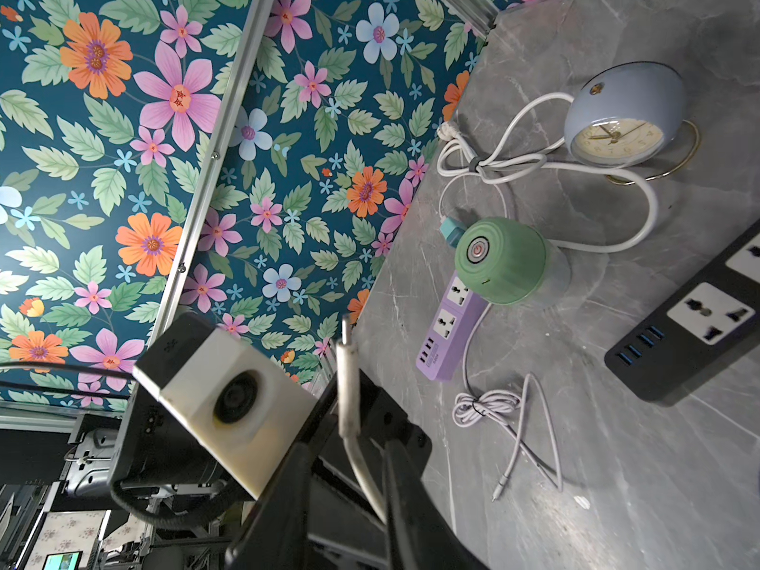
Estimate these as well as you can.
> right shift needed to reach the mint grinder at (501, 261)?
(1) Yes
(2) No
(1) Yes
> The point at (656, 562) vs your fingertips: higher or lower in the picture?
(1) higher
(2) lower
(2) lower
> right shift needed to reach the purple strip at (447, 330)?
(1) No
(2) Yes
(2) Yes
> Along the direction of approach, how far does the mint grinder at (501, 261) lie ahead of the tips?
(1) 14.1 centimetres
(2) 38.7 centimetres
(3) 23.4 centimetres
(3) 23.4 centimetres
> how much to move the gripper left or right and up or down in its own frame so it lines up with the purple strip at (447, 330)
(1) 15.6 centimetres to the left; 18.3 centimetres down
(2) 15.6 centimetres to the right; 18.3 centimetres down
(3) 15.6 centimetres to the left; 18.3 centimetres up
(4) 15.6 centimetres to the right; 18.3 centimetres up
(2) 15.6 centimetres to the right; 18.3 centimetres down
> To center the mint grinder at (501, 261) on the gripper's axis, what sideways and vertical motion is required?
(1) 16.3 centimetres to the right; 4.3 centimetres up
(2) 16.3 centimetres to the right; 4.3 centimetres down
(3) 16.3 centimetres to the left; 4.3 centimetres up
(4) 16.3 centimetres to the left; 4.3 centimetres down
(2) 16.3 centimetres to the right; 4.3 centimetres down
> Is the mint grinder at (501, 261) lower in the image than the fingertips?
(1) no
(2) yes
(1) no
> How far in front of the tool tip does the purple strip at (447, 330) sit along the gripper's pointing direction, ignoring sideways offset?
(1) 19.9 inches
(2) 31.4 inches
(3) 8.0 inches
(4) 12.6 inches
(4) 12.6 inches
